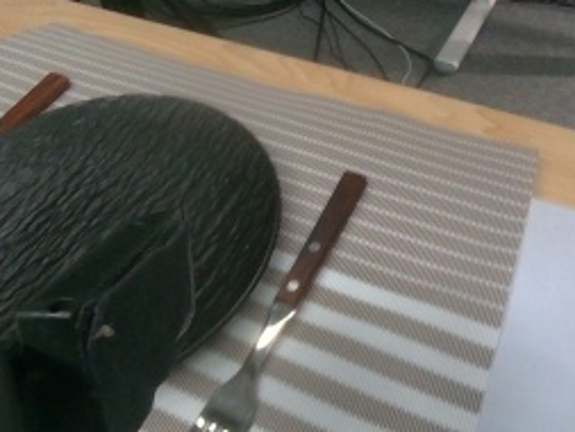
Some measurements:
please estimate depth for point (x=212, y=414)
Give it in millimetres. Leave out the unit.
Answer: 236
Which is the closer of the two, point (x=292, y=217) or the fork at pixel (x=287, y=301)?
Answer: fork at pixel (x=287, y=301)
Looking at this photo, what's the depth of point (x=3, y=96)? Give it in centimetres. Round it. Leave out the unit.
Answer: 40
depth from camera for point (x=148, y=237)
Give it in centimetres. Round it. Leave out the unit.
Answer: 8
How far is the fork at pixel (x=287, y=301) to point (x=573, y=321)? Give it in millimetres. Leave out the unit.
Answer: 151
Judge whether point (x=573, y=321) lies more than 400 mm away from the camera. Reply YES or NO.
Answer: NO
